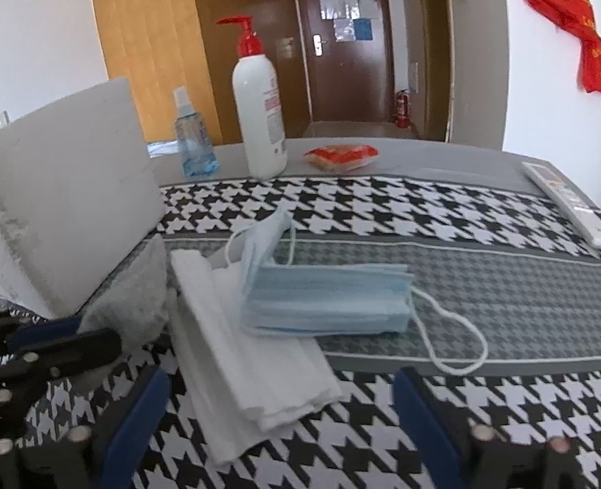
1. I need to know which of the point at column 263, row 281 and the point at column 387, row 52 is farther from the camera.
the point at column 387, row 52
2. Tell me how far into the scene the point at column 266, row 29 sits, measured from the camera. I need it in inches.
75.8 inches
3. Camera-to-point at column 101, row 380 range (inches)?
4.8 inches
4. How far off is the point at column 213, row 383 from whoever took this picture (inches)?
5.7 inches
5. What distance is there between the point at column 213, row 383 and the point at column 101, row 380 (inches)?
2.4 inches
